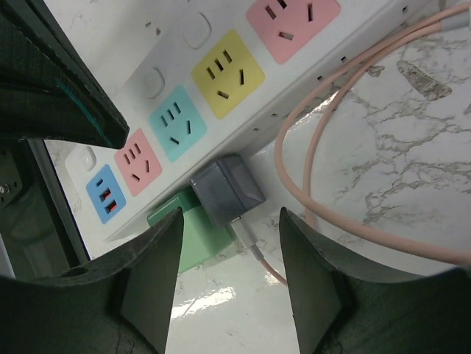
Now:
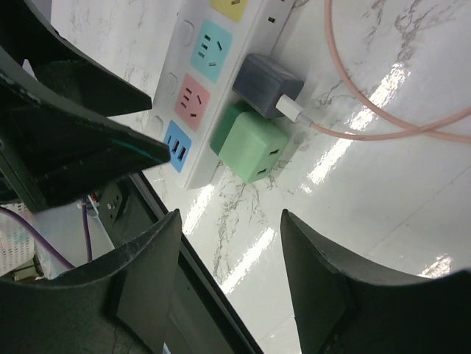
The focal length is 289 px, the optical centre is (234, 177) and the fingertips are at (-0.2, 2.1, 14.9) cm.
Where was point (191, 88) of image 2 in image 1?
[141, 148]
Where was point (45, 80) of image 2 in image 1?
out of view
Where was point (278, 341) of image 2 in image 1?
out of view
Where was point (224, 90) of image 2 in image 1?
[180, 176]
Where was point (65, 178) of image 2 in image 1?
out of view
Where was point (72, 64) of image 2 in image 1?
out of view
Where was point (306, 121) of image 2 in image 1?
[257, 255]
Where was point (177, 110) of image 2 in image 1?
[118, 159]
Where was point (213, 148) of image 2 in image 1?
[148, 221]
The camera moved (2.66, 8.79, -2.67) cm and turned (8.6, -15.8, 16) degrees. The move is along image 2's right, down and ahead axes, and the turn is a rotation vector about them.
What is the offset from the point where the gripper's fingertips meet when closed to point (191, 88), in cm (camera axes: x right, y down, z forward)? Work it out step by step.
In image 1: (141, 148)
Lens distortion: small
Without the rotation = (141, 148) rotated by (-8.6, 15.8, -16) degrees = (225, 206)
Disparity in y = 206 - 88 = 118 px
Pixels from centre = 206 - 177 = 29 px
Depth = (focal length * move down - pixels from centre * move ahead) / disparity = (289 * 8.79 - 29 * (-2.67)) / 118 = (2540.31 - (-77.43)) / 118 = 2617.74 / 118 = 22.2 cm
Right of the camera = (x - centre x) * depth / focal length = (191 - 234) * 22.2 / 289 = -3.3 cm
Down from the camera = (y - centre y) * depth / focal length = (88 - 177) * 22.2 / 289 = -6.8 cm
Offset = (right, down, depth) - fingertips = (-3.3, -6.8, 22.2) - (-0.2, 2.1, 14.9) = (-3.1, -8.9, 7.3) cm
Is that point where the fingertips would close? no
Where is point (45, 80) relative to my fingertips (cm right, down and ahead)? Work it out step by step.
In image 1: out of view, so can't triangulate
Estimated depth ~ 20.6 cm
Right of the camera ~ -13.7 cm
Down from the camera ~ -7.1 cm
Offset = (right, down, depth) - fingertips = (-13.7, -7.1, 20.6) - (-0.2, 2.1, 14.9) = (-13.5, -9.2, 5.7) cm
Is that point where the fingertips would close? no
